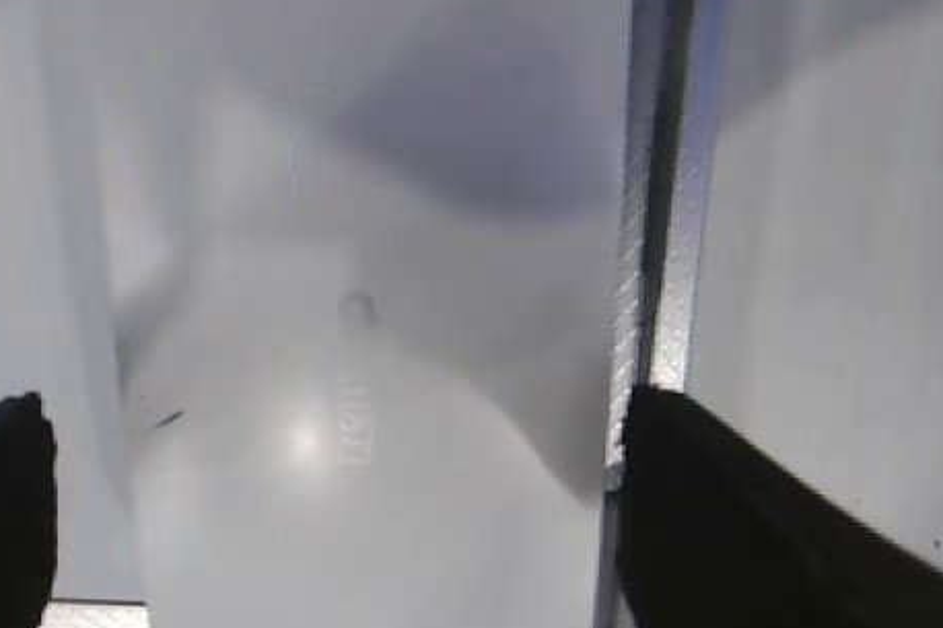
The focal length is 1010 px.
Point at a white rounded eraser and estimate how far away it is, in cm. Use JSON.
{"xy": [359, 260], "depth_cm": 12.1}
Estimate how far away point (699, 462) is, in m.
0.097
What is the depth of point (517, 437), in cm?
12.8
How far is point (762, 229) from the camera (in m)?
0.159
